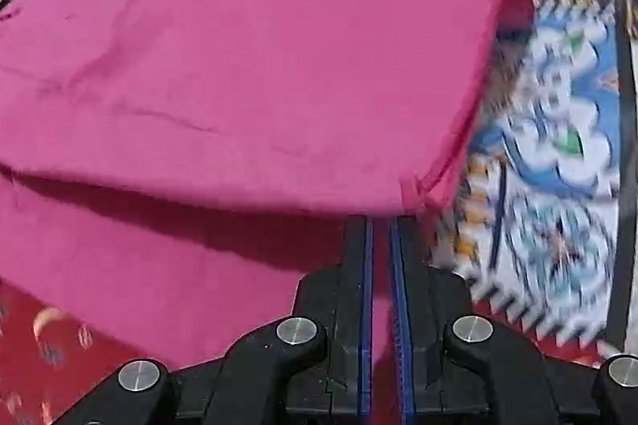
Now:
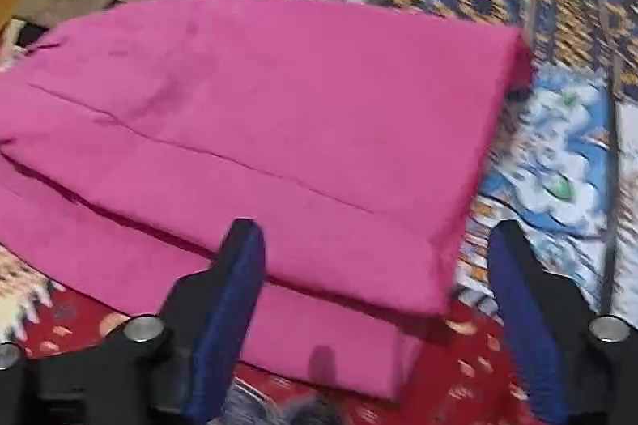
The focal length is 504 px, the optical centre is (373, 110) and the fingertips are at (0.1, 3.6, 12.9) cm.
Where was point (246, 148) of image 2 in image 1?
[201, 108]
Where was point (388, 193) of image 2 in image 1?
[361, 146]
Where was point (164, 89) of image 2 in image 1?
[114, 50]
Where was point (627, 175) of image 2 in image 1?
out of view
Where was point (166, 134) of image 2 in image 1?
[113, 99]
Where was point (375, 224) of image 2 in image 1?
[346, 181]
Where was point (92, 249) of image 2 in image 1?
[31, 234]
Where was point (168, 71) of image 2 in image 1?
[119, 31]
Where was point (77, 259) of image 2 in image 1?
[14, 247]
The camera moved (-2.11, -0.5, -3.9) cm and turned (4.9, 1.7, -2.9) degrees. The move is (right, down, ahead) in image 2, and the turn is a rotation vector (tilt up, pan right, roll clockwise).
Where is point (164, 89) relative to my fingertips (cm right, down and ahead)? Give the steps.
Match in image 1: (114, 50)
Lens distortion: too large to triangulate
Depth ≈ 25.6 cm
Right of the camera ≈ -11.3 cm
Down from the camera ≈ -1.1 cm
From the fingertips = (right, down, depth) − fingertips = (-11.3, -1.1, 25.6) − (0.1, 3.6, 12.9) = (-11.4, -4.7, 12.7) cm
Would the fingertips close on that exact spot? no
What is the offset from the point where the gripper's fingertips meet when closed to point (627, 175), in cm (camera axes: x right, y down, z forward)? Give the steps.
Match in image 1: out of view, so can't triangulate
Depth ≈ 27.1 cm
Right of the camera ≈ 15.2 cm
Down from the camera ≈ 3.9 cm
From the fingertips = (right, down, depth) − fingertips = (15.2, 3.9, 27.1) − (0.1, 3.6, 12.9) = (15.1, 0.3, 14.2) cm
Would the fingertips close on that exact spot? no
